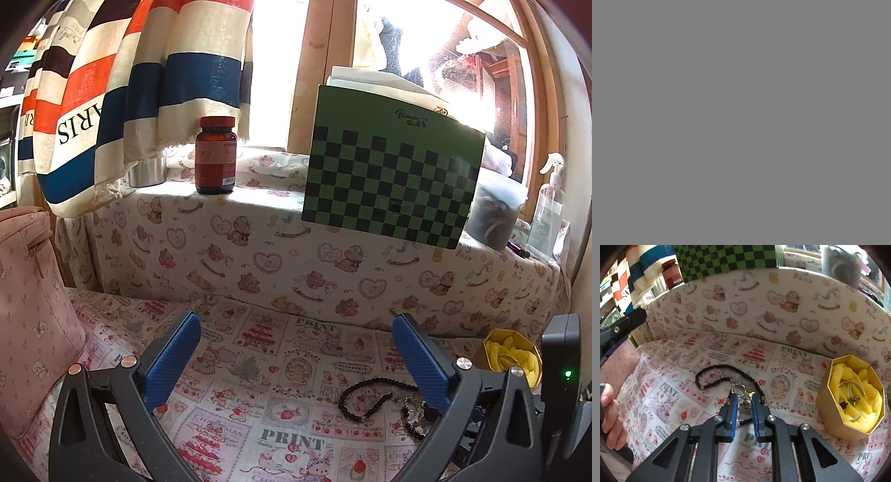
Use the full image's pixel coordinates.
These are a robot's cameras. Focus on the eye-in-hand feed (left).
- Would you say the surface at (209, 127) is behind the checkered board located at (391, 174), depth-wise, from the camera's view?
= yes
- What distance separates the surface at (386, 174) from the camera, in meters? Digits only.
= 0.185
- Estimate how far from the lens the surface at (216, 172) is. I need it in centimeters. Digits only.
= 26.1
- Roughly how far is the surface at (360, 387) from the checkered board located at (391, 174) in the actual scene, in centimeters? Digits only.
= 21.4
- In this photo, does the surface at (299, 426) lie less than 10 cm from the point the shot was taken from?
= no
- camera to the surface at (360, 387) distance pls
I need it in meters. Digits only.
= 0.198
